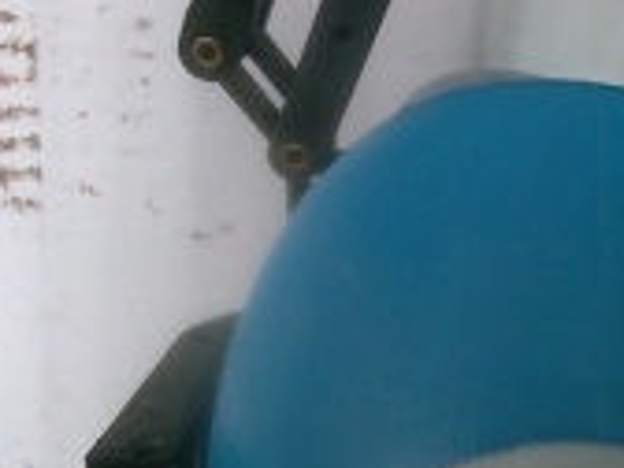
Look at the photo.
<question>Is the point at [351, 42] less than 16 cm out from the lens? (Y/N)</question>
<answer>N</answer>
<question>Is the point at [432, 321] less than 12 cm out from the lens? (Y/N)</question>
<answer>Y</answer>
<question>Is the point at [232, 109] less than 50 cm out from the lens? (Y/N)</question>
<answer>Y</answer>
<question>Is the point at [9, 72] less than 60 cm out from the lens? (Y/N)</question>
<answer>Y</answer>
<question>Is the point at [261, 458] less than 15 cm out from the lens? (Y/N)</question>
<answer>Y</answer>
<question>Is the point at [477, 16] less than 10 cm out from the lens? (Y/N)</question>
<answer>N</answer>
